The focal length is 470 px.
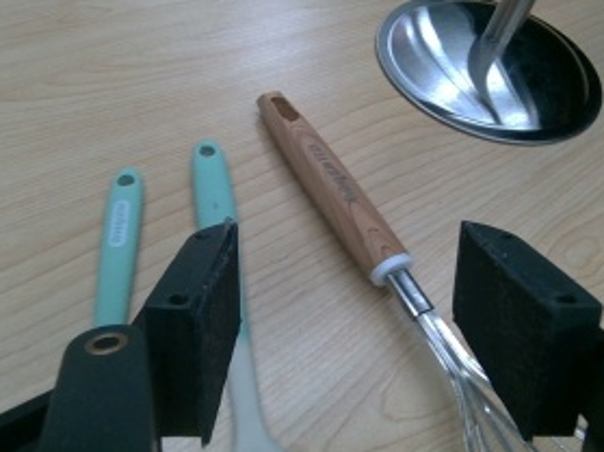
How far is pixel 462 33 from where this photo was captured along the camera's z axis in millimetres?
312

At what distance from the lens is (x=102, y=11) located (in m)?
0.295

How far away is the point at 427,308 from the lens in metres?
0.184

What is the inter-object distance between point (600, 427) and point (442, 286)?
0.469 ft

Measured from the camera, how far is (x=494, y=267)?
0.086 m

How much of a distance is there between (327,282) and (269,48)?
163 millimetres

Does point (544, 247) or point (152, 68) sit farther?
point (152, 68)

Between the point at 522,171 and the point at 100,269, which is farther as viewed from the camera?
the point at 522,171

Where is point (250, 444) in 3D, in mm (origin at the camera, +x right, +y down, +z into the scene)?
(-18, 77, 164)

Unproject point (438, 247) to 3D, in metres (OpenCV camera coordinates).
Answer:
(0.064, 0.010, 0.221)

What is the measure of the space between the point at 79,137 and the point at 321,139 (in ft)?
0.399

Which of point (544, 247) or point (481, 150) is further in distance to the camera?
point (481, 150)

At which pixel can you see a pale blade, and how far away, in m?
(258, 427), 0.167 m

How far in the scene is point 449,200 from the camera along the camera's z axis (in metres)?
0.239

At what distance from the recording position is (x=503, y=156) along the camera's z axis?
0.260 m

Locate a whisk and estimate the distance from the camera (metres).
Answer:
(349, 204), 0.204 metres

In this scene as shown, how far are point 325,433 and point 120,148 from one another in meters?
0.165

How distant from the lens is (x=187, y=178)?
0.228 metres

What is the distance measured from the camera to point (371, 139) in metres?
0.257
